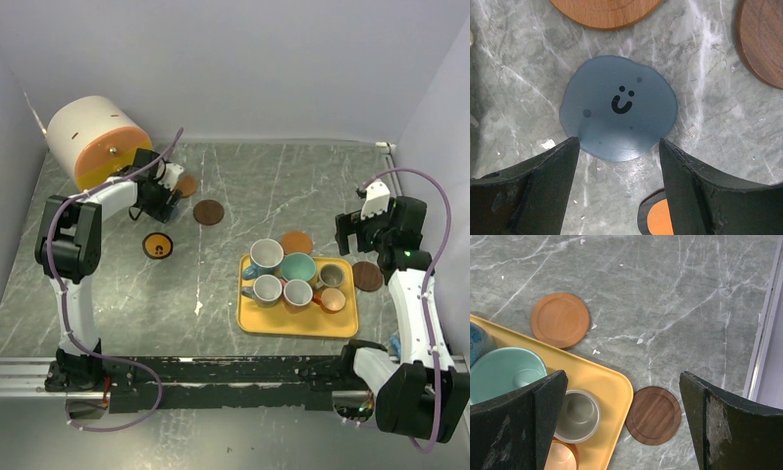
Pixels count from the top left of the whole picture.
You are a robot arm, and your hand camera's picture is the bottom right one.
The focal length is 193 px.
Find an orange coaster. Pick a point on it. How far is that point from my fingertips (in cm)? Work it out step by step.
Where the fingertips would meet: pixel (625, 372), depth ≈ 14.9 cm
Orange coaster: pixel (560, 319), depth ≈ 30.1 cm
Forward = object depth − fingertip depth = 30.1 − 14.9 = 15.2 cm
Right of the fingertips ≈ -10.7 cm
Down from the fingertips ≈ -6.6 cm
Distance = √(forward² + right² + down²) = √(15.2² + (-10.7)² + (-6.6)²) = 19.7 cm
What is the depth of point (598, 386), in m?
0.298
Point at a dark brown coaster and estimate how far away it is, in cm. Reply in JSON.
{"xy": [654, 415], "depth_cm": 30.3}
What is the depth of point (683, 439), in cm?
30.7
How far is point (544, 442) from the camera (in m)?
0.111
